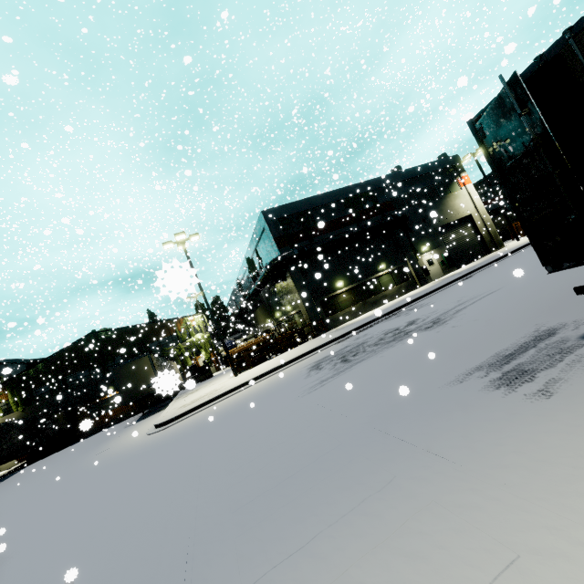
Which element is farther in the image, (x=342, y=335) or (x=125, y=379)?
(x=125, y=379)

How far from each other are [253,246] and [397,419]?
26.2 m

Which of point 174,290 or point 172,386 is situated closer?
point 174,290

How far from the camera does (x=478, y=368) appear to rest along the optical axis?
5176 millimetres

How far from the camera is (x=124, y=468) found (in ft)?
30.1

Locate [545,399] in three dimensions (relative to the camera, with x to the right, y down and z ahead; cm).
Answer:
(306, 130, 353)

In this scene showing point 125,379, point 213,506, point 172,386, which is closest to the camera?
point 172,386

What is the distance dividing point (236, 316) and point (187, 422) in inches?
1474

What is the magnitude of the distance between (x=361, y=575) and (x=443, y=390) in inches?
131

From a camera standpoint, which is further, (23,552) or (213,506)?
(23,552)

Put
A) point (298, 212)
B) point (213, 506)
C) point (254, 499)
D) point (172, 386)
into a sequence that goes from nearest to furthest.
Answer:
point (172, 386), point (254, 499), point (213, 506), point (298, 212)

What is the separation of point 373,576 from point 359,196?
27.4 m

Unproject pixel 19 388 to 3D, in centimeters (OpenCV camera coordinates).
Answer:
(-2892, 1022, 3100)

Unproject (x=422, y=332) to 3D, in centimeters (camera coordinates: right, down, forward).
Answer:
(435, 136, 976)

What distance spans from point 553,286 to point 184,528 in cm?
1046

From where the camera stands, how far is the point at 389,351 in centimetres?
913

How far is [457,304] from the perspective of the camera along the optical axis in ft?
39.2

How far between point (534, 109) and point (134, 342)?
128 ft

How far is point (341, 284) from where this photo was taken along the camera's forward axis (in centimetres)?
2420

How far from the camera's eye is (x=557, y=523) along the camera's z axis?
210 centimetres

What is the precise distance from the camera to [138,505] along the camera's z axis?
579 cm

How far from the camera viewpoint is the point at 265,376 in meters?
14.8

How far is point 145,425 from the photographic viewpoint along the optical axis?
663 inches
